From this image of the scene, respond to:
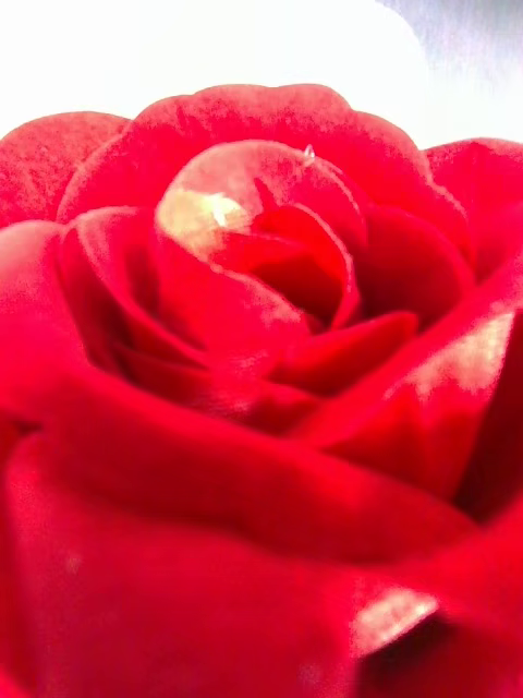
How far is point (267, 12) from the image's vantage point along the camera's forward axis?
294 mm

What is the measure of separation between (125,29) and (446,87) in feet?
1.076

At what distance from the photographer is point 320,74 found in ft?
1.060

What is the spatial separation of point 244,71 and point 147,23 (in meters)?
0.068

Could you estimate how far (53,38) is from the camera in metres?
0.233

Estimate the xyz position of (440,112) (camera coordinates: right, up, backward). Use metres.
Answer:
(0.184, 0.236, -0.421)

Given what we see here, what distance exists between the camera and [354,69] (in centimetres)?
33.8

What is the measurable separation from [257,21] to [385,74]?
0.411 ft

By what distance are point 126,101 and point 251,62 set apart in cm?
9.7

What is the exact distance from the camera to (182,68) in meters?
0.271

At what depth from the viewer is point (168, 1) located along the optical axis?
0.261 meters

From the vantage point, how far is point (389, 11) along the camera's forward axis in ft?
1.142

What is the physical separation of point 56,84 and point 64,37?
0.026 meters

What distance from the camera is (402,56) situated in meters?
0.363

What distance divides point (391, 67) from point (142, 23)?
21.4 centimetres

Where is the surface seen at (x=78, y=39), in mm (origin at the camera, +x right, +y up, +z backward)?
(-100, 176, -239)

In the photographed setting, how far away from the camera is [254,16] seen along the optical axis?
0.950 feet

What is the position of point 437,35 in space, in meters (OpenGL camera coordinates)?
(0.179, 0.310, -0.417)
